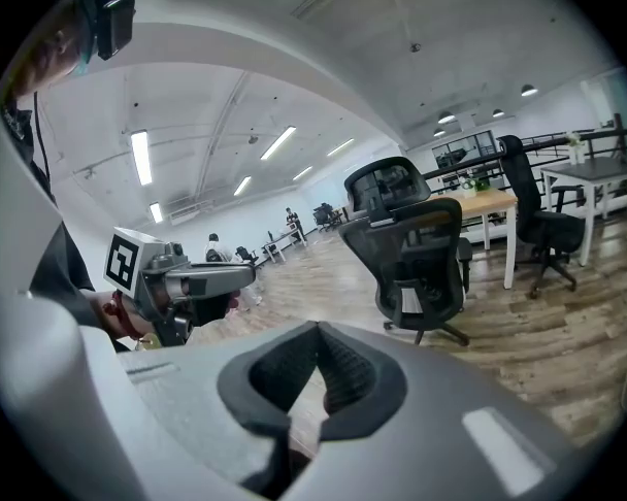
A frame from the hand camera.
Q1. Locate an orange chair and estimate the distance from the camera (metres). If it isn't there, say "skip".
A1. skip

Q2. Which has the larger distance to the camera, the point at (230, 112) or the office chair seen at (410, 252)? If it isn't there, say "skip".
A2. point at (230, 112)

